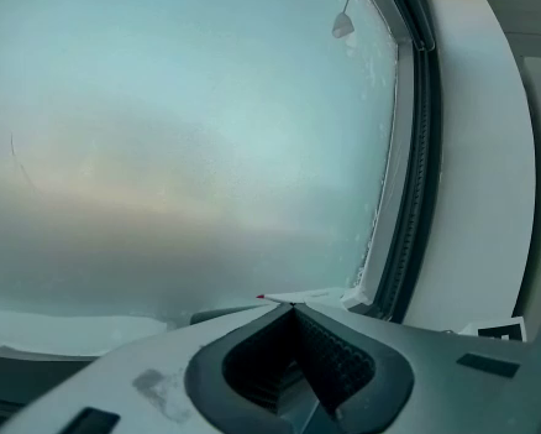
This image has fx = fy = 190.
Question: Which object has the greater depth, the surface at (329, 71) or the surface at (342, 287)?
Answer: The surface at (342, 287).

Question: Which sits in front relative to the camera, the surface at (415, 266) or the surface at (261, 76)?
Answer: The surface at (261, 76).

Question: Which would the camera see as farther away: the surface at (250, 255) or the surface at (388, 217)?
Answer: The surface at (388, 217).

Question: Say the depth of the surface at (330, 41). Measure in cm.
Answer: 21.0 cm.

